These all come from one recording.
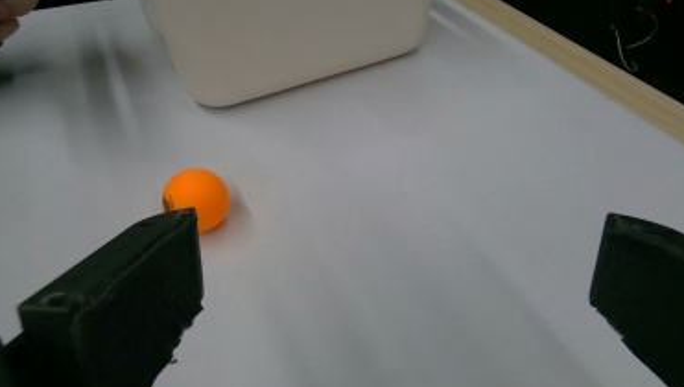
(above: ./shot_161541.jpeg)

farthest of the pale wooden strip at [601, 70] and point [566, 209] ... The pale wooden strip at [601, 70].
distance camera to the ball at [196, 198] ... 24 centimetres.
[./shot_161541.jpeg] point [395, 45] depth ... 38 centimetres.
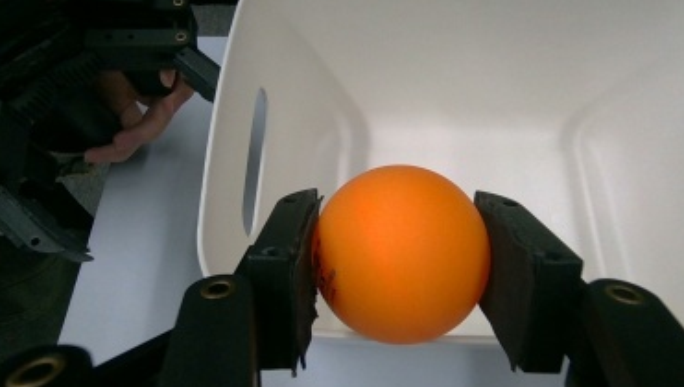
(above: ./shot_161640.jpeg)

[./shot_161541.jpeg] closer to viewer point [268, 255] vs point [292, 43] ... Point [268, 255].
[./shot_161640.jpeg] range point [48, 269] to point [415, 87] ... 46 centimetres.
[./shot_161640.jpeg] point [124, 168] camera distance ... 33 centimetres.
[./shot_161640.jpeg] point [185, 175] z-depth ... 32 centimetres.
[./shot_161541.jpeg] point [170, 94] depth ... 36 centimetres.
